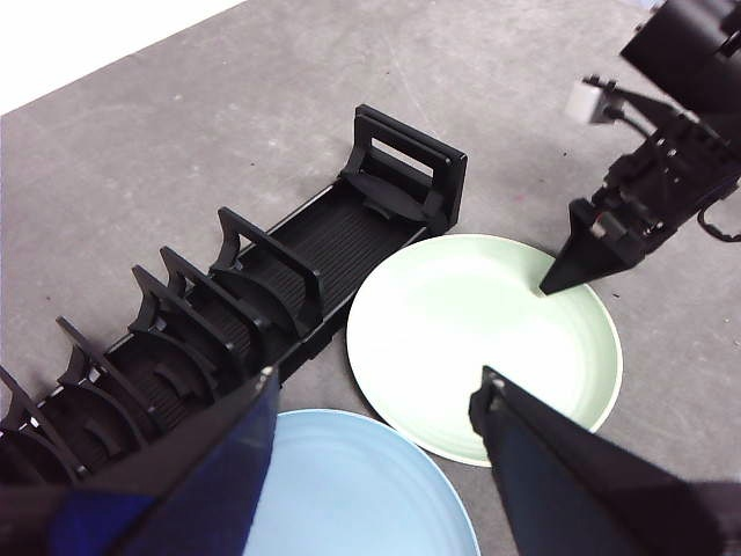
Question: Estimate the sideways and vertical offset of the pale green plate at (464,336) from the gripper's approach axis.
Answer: right 68 mm / down 118 mm

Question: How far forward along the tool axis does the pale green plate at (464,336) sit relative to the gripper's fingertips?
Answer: about 261 mm

